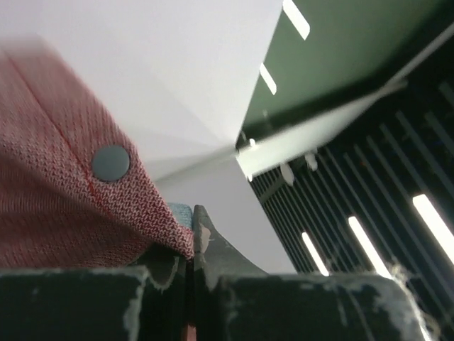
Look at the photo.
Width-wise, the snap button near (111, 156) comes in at 13 mm.
